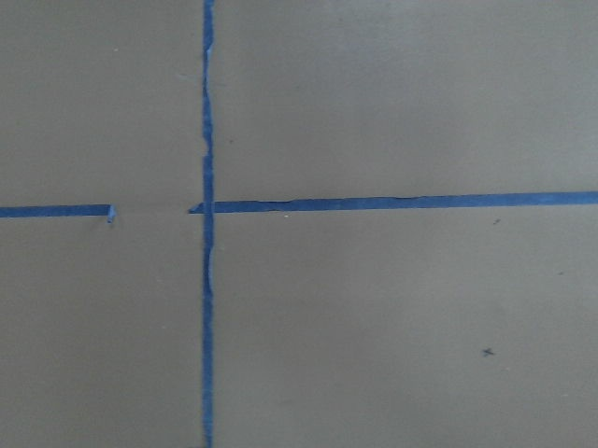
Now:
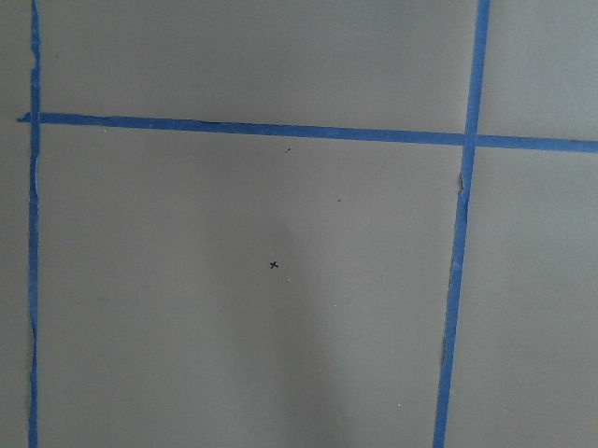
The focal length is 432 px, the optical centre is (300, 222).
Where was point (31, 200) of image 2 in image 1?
[205, 296]
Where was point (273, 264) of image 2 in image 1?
[487, 351]
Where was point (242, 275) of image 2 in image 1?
[453, 367]
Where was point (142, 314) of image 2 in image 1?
[337, 418]
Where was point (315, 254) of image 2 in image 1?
[538, 337]
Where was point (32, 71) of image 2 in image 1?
[204, 159]
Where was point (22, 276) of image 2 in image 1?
[196, 382]
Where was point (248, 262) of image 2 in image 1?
[458, 351]
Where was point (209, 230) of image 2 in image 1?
[411, 317]
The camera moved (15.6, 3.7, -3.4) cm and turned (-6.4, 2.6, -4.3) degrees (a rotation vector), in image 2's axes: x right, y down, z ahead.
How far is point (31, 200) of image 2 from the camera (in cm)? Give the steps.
In image 1: (205, 296)
Lens distortion: small
Corrected for the turn = (205, 296) rotated by (6.4, -2.6, 4.3) degrees = (182, 240)
Shift in x = 182 - 31 = 151 px
Pixels from centre = 182 - 300 = -118 px
Depth = (focal length * move right - pixels from centre * move ahead) / shift = (432 * 15.6 - (-118) * (-3.4)) / 151 = (6739.2 - 401.2) / 151 = 6338 / 151 = 42.0 cm
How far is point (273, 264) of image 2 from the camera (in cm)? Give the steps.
In image 1: (487, 351)
Lens distortion: small
Corrected for the turn = (487, 351) rotated by (6.4, -2.6, 4.3) degrees = (451, 310)
Shift in x = 451 - 273 = 178 px
Pixels from centre = 451 - 300 = 151 px
Depth = (focal length * move right - pixels from centre * move ahead) / shift = (432 * 15.6 - 151 * (-3.4)) / 178 = (6739.2 - (-513.4)) / 178 = 7252.6 / 178 = 40.7 cm
